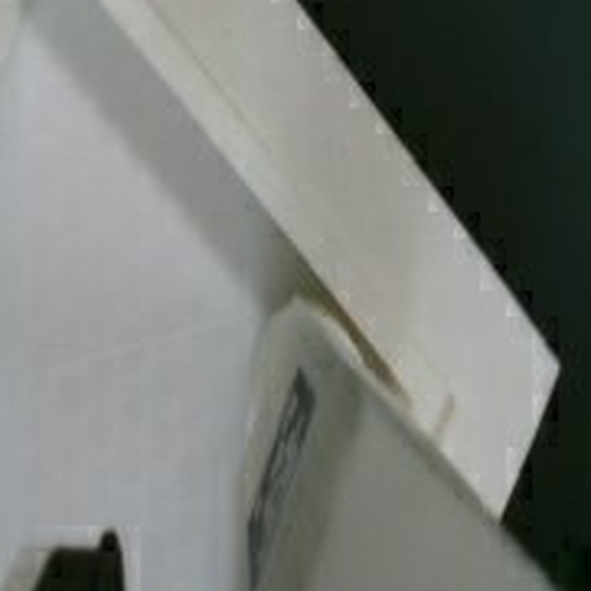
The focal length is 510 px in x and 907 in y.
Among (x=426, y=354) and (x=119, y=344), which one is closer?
(x=426, y=354)

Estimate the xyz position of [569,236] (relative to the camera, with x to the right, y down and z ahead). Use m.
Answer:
(0.085, -0.010, 0.160)

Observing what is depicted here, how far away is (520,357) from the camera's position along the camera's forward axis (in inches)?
5.26

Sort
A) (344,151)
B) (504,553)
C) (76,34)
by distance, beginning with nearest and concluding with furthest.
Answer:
(504,553)
(344,151)
(76,34)

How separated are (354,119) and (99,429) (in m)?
0.091

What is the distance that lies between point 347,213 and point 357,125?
0.012 metres

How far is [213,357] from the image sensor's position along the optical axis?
0.156 metres

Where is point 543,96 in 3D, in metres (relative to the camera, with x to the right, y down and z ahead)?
(0.075, -0.034, 0.157)

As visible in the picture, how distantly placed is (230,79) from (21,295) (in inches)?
2.95

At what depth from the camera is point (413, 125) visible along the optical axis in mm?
155

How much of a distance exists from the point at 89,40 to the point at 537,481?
0.156m

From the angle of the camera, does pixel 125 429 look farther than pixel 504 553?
Yes

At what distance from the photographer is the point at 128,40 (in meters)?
0.148

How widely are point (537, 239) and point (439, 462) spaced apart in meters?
0.115

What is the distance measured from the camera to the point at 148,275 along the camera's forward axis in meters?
0.153

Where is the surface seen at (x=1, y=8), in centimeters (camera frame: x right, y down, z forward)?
(-7.7, -4.3, 13.8)

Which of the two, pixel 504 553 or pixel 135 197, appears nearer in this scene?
pixel 504 553

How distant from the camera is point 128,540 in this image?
0.158m

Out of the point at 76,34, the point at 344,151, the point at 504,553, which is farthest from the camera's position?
the point at 76,34

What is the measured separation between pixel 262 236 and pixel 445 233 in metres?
0.053

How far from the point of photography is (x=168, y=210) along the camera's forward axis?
0.152 meters

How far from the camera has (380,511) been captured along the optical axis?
0.061 meters

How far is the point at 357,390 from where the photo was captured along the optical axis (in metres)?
0.064
